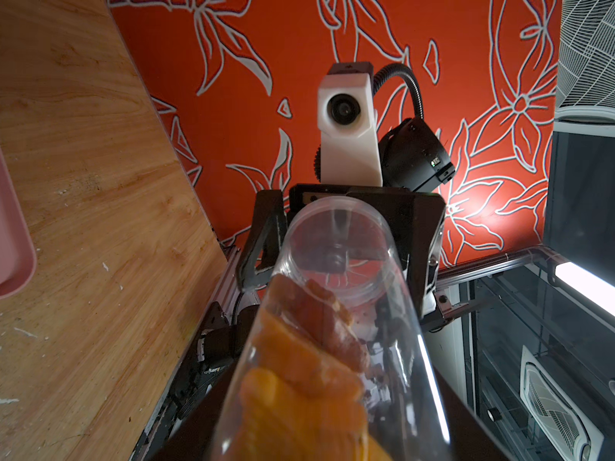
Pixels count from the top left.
As for the surface at x=167, y=385 and the surface at x=160, y=195, the farther away is the surface at x=160, y=195.
For the surface at x=506, y=141 versus the surface at x=148, y=187, closer to the camera is the surface at x=148, y=187.
The distance of the surface at x=506, y=141 from the surface at x=89, y=435 is about 0.936 m.
